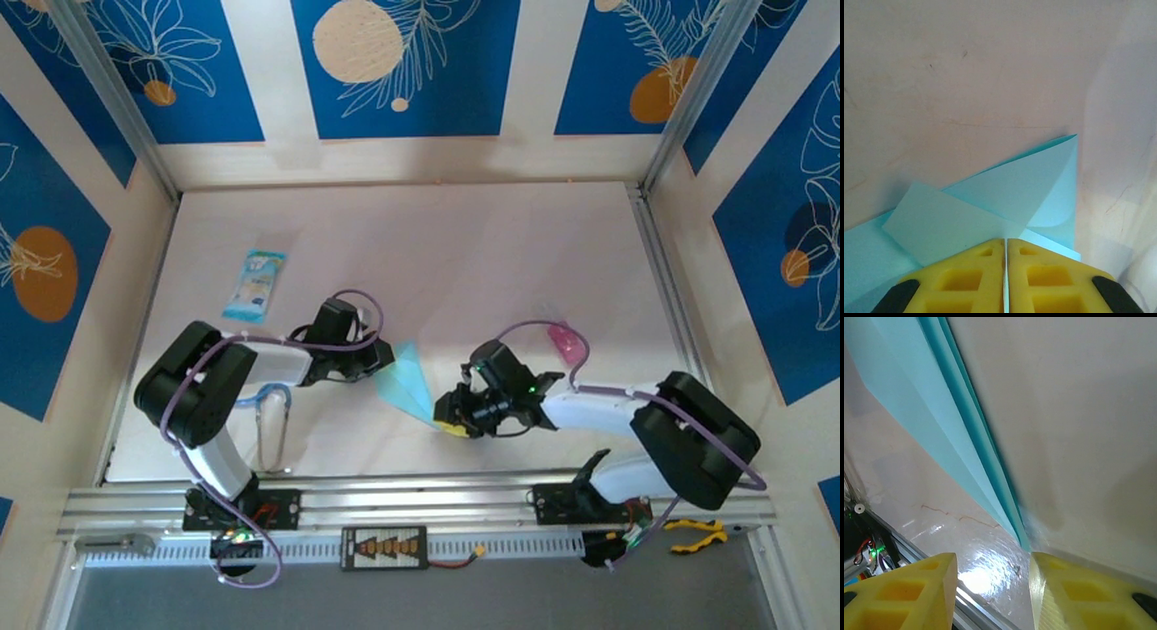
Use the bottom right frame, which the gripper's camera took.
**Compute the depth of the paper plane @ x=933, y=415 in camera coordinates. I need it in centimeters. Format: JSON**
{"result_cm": 10.9}

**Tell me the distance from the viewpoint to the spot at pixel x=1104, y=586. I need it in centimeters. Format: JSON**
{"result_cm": 6.9}

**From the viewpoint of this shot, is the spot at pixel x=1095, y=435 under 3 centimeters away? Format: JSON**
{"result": false}

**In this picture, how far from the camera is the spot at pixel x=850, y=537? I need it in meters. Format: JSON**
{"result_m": 0.358}

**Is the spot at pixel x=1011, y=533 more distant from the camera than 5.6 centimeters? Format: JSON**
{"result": true}

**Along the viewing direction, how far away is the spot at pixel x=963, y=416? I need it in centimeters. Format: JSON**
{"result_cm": 9.3}

